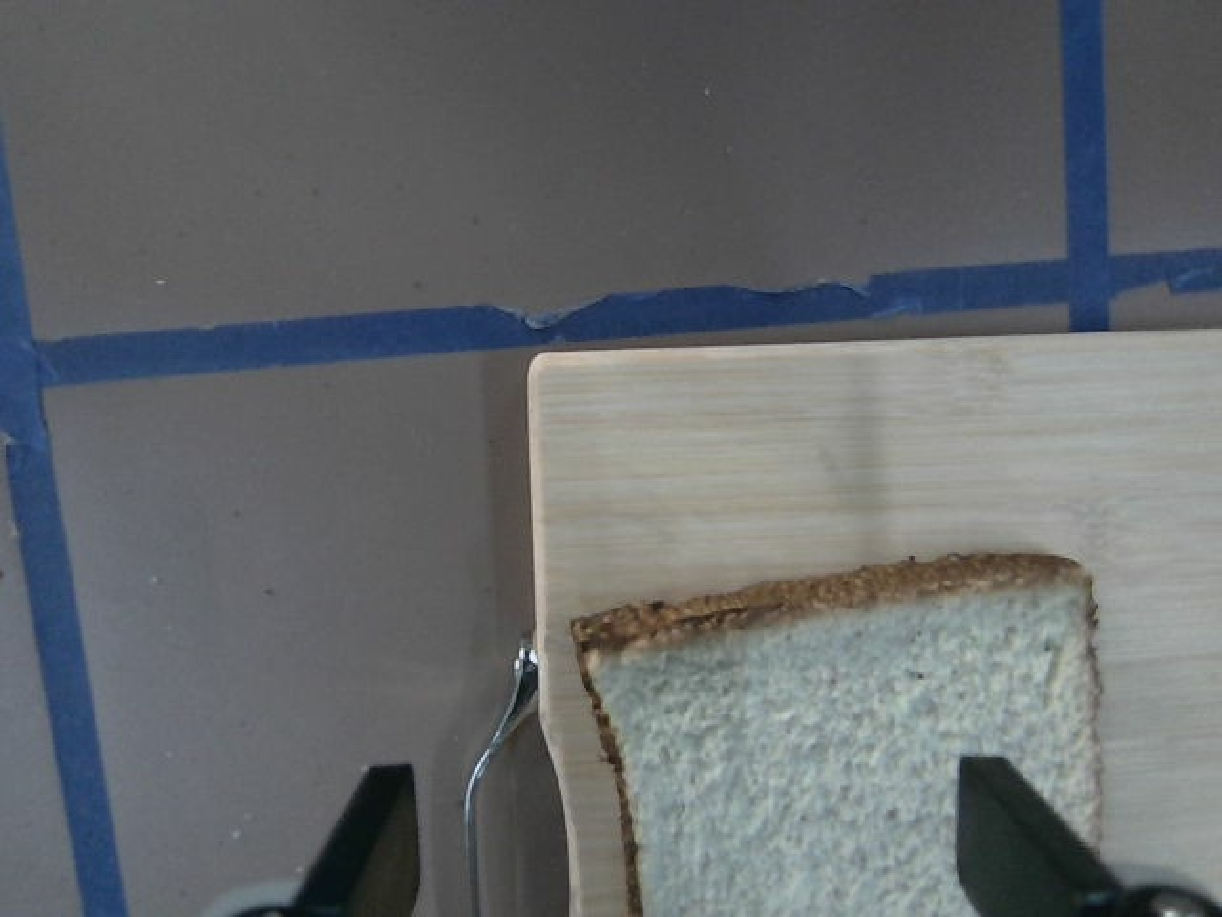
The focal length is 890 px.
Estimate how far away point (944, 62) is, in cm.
19.3
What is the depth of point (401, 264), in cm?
19.1
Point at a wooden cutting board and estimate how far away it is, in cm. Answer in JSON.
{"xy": [711, 469], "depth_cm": 18.9}
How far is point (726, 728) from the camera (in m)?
0.18
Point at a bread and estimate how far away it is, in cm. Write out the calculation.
Location: (787, 725)
Edge pixels: (616, 784), (1095, 716)
Apparent size = √((1095 - 616)² + (784 - 716)²) = 484 px
Physical size ≈ 10.2 cm
Distance = focal length · physical size / apparent size = 890 · 10.2 / 484 = 18.8 cm
